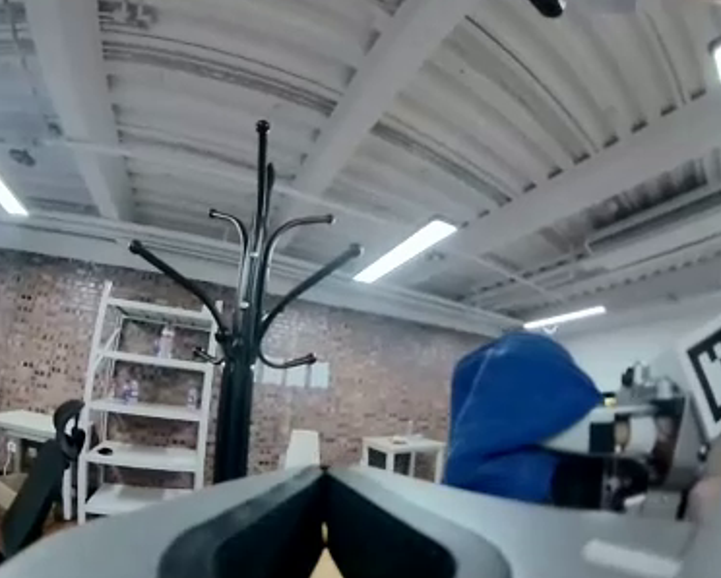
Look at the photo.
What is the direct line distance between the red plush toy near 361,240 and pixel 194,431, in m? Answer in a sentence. I'd need a view that shows the red plush toy, and this one doesn't.
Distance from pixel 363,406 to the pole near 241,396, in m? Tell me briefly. About 3.01 m.
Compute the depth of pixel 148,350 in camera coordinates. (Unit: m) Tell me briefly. 2.18 m, roughly.
